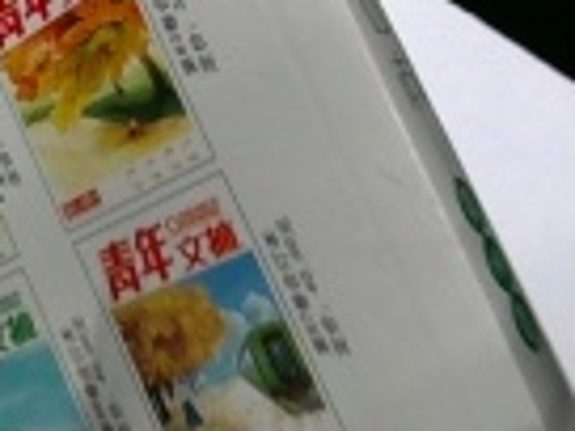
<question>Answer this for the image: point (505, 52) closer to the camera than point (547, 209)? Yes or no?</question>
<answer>No.</answer>
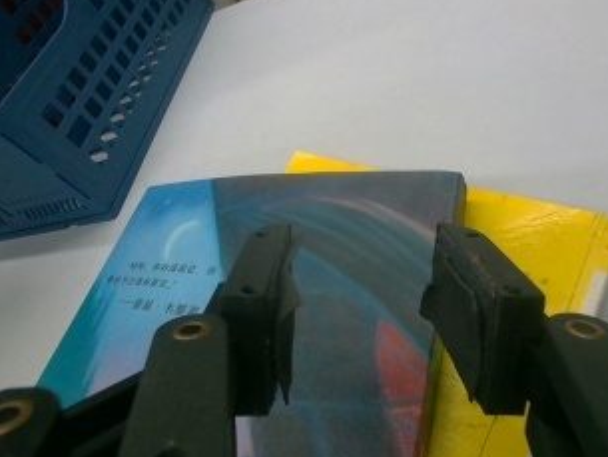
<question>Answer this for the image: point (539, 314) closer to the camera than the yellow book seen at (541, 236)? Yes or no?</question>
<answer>Yes.</answer>
